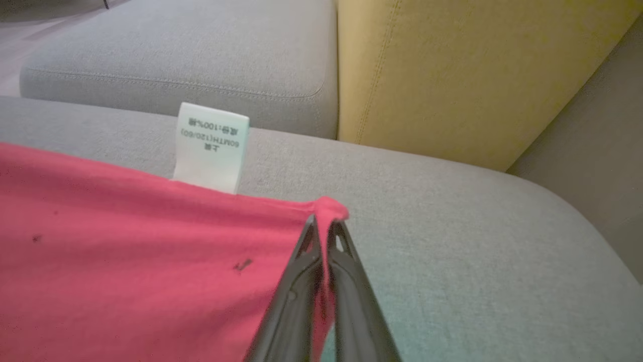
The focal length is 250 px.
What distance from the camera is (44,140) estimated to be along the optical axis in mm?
207

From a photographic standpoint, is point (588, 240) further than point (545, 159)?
No

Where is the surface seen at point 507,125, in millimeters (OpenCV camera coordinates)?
(271, -110, 355)

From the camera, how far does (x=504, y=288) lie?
0.572ft

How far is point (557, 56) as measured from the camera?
27.9 centimetres

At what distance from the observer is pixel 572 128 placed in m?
0.340

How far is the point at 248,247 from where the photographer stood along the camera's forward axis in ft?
0.472

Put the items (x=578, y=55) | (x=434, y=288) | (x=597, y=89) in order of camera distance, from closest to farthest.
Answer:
(x=434, y=288), (x=578, y=55), (x=597, y=89)

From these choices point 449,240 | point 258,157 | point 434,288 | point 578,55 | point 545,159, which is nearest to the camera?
point 434,288

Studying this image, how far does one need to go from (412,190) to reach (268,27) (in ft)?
1.635

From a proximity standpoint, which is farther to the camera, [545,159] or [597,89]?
[545,159]

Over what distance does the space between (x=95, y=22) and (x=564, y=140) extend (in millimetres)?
834

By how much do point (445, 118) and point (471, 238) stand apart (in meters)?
0.214

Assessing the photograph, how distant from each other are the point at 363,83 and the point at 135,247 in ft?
1.114

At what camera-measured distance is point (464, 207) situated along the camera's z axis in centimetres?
23.2

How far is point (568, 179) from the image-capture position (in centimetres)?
34.6

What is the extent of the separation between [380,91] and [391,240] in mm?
240

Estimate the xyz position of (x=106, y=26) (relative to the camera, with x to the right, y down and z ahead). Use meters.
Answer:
(-0.396, -0.321, 0.431)

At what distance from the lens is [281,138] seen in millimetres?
276

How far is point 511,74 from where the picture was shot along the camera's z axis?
0.976 feet

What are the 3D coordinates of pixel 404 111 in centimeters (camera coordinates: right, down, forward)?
(11.6, -12.7, 35.0)

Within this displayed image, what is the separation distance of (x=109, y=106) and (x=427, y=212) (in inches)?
19.55

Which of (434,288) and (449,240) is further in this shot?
(449,240)
